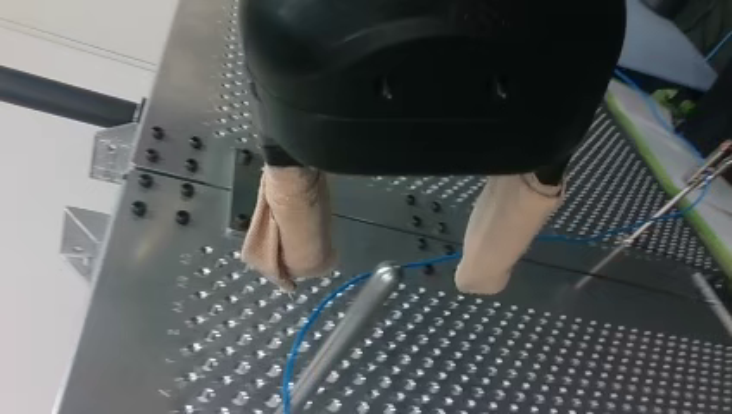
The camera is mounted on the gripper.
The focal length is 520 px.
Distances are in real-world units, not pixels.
distance from pixel 617,135 to pixel 418,254 is roughly 26.2 inches
distance from pixel 197,319 to pixel 646,237 is roughly 24.6 inches
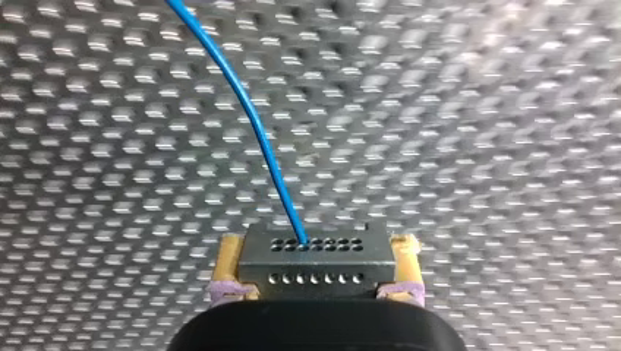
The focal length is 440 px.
distance from pixel 325,160 to pixel 251,40 is roughly 2.9 inches
distance from pixel 47,73 to pixel 103,89 is roughly 1.2 inches
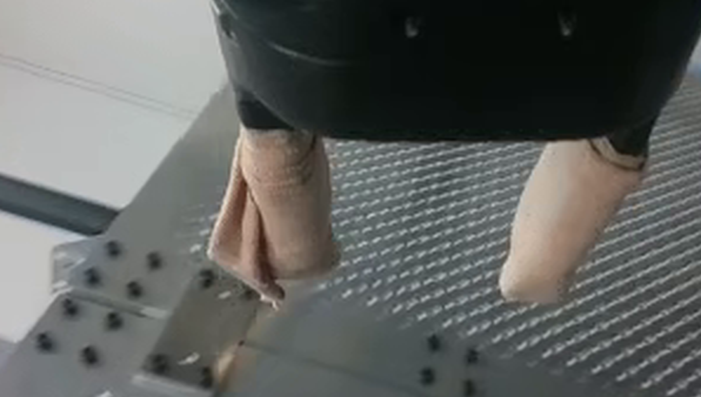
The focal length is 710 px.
distance from pixel 130,337 to pixel 518,182 is roughly 16.4 inches
distance from pixel 27,214 to pixel 168,5 is roughly 46.6 inches
